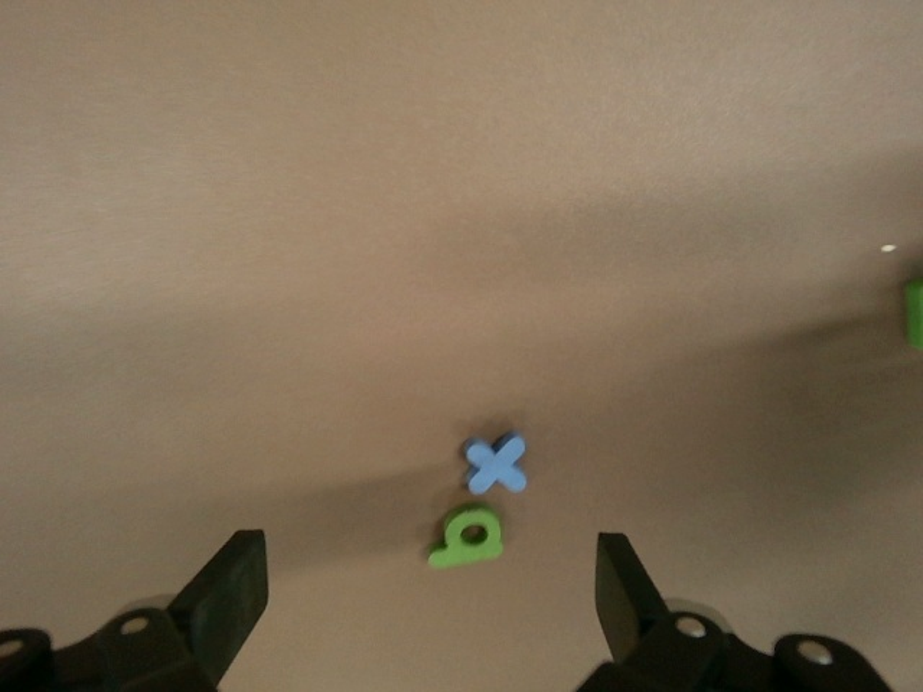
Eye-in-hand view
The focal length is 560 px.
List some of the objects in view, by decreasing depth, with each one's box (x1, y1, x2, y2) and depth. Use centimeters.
1. green block: [428, 503, 503, 568]; 24.4 cm
2. blue letter x: [464, 432, 526, 494]; 23.1 cm

